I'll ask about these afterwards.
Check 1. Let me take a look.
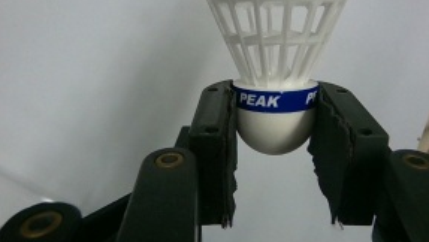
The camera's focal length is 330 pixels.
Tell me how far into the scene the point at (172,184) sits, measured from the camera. roughly 6.5 cm
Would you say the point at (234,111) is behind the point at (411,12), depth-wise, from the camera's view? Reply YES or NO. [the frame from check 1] NO
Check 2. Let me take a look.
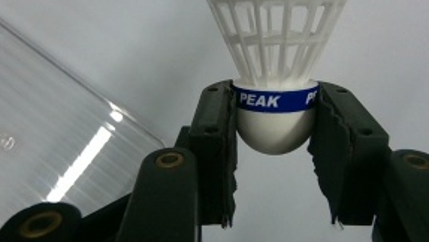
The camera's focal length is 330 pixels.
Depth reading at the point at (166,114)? roughly 27.3 cm
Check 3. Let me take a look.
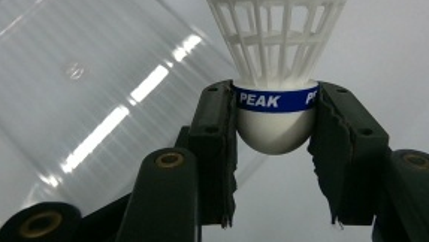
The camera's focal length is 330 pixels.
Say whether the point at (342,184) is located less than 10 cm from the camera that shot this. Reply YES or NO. YES
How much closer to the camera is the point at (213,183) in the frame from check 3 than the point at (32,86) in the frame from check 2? 20.5 cm
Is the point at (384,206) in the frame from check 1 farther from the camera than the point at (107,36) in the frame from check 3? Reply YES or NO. NO
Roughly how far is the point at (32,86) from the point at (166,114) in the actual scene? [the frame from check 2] roughly 11.6 cm
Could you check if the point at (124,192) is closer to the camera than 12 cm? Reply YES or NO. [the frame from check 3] NO
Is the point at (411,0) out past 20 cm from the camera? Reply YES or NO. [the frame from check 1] YES
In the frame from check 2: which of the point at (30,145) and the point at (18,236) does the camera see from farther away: the point at (30,145)
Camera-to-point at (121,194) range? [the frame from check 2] roughly 26.7 cm
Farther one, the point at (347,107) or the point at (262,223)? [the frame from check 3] the point at (262,223)
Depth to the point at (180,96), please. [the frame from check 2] roughly 27.4 cm
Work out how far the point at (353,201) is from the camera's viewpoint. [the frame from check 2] roughly 7.7 cm
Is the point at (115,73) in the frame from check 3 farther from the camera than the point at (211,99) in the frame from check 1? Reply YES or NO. YES
